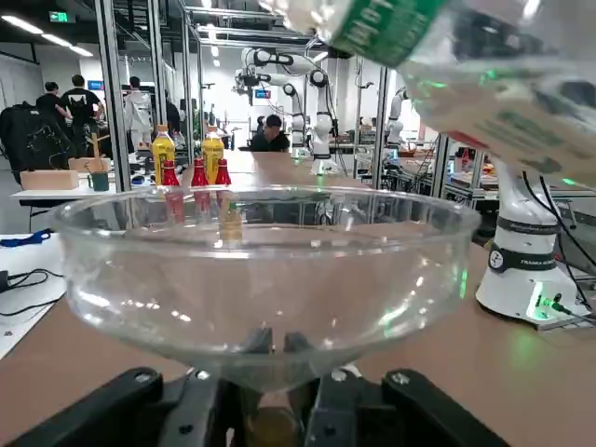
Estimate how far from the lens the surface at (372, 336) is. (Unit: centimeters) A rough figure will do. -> 9 cm.
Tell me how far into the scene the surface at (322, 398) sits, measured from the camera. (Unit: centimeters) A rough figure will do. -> 9 cm.
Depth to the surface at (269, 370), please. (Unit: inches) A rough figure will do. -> 3 in.
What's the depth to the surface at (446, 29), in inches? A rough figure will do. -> 6 in.
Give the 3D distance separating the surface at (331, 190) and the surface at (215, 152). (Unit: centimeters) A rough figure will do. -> 89 cm.
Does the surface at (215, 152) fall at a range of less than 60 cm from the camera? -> No.
